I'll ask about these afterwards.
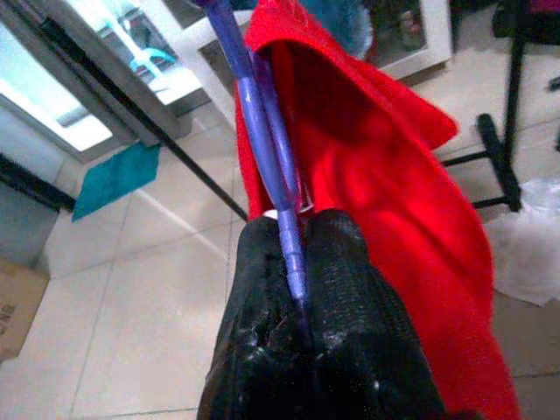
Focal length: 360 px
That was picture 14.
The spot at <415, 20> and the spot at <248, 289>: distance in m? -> 1.062 meters
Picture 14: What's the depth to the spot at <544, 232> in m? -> 0.691 meters
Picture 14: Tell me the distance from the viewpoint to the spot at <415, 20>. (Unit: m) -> 0.928 meters
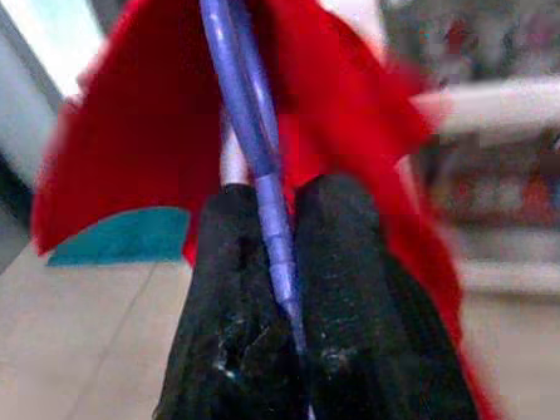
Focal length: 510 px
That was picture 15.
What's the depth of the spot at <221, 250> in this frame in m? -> 0.073 meters
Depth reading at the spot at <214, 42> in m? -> 0.078 meters
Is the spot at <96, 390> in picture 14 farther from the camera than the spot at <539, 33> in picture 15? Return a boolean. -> true
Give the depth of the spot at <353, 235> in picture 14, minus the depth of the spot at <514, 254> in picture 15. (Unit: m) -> -0.836 meters
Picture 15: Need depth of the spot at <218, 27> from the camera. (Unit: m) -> 0.078 meters
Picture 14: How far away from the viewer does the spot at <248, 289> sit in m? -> 0.066 meters
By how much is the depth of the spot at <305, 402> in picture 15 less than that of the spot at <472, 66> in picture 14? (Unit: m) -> 0.957 meters
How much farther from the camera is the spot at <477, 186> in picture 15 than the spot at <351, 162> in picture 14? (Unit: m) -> 0.719 meters
